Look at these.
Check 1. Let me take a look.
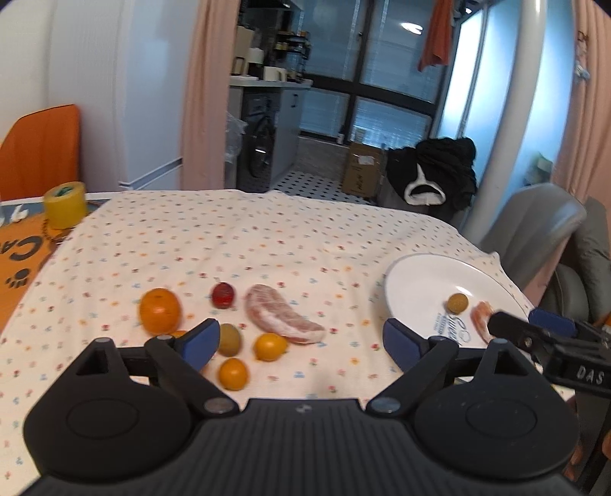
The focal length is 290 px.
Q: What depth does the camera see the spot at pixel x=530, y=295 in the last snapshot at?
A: Approx. 95.2 cm.
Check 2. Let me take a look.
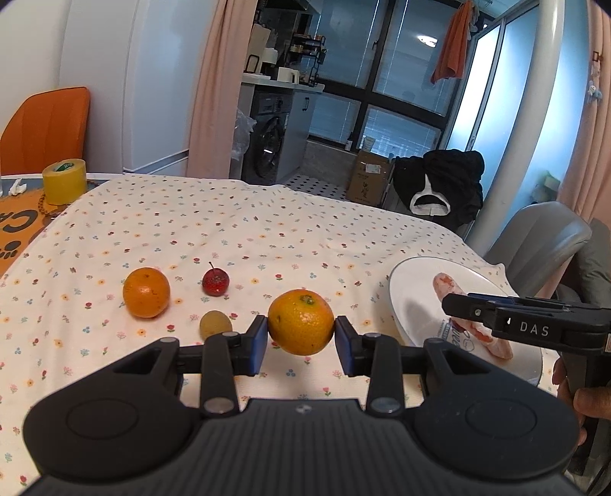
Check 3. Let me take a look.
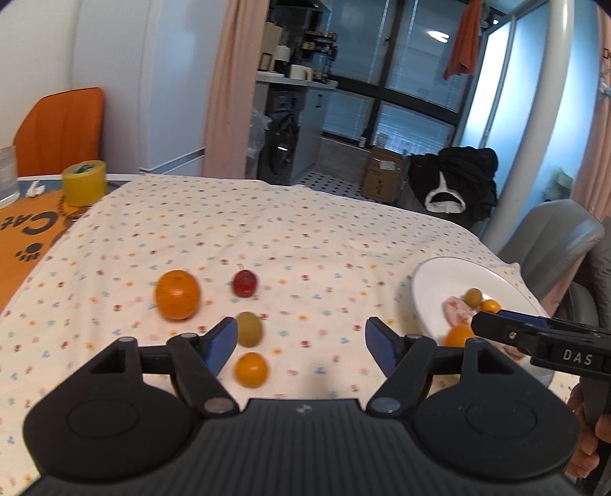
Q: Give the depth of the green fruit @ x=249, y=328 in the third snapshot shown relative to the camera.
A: Approx. 21.6 cm.
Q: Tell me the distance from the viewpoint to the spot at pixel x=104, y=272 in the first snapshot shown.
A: Approx. 27.5 cm.
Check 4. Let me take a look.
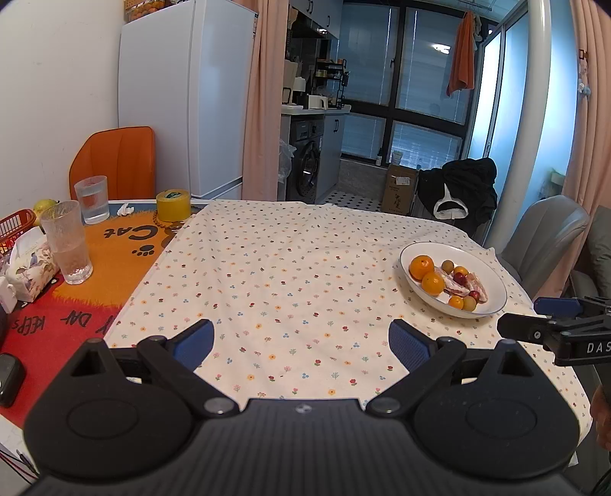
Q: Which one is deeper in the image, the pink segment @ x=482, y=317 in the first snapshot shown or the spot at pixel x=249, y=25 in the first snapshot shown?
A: The spot at pixel x=249, y=25 in the first snapshot shown.
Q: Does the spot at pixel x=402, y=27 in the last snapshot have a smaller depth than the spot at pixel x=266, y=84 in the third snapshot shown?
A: No.
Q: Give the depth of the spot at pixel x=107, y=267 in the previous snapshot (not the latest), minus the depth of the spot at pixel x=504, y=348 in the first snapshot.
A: 16.8 cm.
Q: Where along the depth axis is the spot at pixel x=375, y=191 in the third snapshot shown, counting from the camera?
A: Approx. 241.6 cm.
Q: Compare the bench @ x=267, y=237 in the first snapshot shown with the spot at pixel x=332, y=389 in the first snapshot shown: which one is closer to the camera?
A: The spot at pixel x=332, y=389 in the first snapshot shown.
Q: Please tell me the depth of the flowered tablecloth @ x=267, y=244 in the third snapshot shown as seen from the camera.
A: Approx. 34.4 cm.
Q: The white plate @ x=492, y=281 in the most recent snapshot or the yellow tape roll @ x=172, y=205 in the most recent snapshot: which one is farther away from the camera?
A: The yellow tape roll.
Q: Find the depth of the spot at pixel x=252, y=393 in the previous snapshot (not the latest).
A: Approx. 18.8 cm.
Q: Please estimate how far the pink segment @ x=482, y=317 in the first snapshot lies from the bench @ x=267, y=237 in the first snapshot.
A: Approx. 30.3 cm.
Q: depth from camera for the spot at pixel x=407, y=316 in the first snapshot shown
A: Approx. 28.9 cm.
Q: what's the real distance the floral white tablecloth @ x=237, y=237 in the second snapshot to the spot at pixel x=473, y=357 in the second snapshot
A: Approx. 30.1 cm.
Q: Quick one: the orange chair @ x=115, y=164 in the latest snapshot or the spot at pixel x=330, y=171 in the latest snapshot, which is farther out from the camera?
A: The spot at pixel x=330, y=171 in the latest snapshot.
